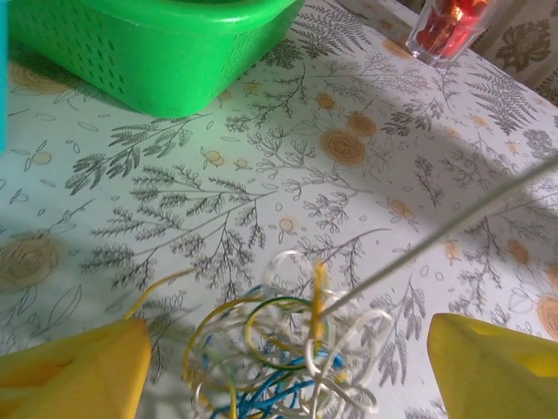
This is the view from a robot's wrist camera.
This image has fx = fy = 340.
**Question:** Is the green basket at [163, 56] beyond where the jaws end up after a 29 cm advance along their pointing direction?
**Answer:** No

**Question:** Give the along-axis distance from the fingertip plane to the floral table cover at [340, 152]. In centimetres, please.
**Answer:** Around 19.6 cm

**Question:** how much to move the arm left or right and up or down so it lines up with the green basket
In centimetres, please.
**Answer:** Left by 6.5 cm / up by 6.7 cm

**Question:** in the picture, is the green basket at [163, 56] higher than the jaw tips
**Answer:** Yes

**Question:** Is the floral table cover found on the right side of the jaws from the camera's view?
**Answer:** Yes

